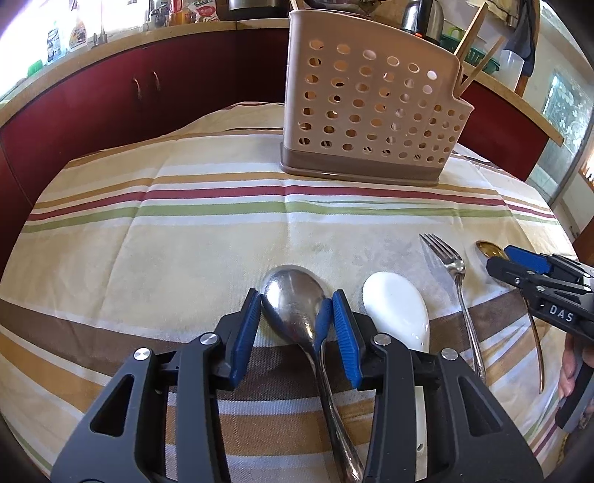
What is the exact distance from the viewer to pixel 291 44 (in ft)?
0.398

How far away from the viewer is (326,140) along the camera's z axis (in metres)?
0.183

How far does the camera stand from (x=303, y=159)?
0.200 m

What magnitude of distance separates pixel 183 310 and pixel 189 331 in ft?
0.046

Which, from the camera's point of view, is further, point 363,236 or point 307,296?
point 363,236

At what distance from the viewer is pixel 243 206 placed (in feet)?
0.578

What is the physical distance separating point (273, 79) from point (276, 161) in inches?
25.58

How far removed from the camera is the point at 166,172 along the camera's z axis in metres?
0.200

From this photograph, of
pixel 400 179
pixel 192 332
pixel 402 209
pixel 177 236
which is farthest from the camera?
pixel 400 179

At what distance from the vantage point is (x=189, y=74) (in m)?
0.502

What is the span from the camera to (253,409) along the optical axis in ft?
0.299

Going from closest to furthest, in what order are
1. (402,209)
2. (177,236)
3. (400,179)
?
1. (177,236)
2. (402,209)
3. (400,179)

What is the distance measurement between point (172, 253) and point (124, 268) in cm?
4.2

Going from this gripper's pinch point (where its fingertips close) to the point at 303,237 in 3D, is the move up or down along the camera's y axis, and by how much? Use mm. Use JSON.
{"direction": "up", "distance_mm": 36}

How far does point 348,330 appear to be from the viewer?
8.2 cm

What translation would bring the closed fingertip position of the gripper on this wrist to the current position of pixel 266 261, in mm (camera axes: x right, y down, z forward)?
(-20, -21, 17)

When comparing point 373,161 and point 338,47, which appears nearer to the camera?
point 338,47

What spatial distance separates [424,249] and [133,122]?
2.204 ft

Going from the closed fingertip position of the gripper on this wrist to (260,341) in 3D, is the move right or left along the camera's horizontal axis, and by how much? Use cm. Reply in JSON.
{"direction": "left", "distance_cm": 2.0}

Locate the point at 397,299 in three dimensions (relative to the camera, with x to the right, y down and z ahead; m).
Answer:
(0.058, 0.034, 0.119)

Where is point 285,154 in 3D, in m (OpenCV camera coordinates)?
(-0.011, -0.079, 0.202)

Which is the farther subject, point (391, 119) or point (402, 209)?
point (402, 209)

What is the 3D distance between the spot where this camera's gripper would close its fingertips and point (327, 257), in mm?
38

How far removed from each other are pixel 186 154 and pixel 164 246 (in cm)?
12.6

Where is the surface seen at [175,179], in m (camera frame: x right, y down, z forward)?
(-0.117, -0.058, 0.193)

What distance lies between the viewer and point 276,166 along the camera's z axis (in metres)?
0.213

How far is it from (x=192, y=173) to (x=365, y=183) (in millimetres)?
168
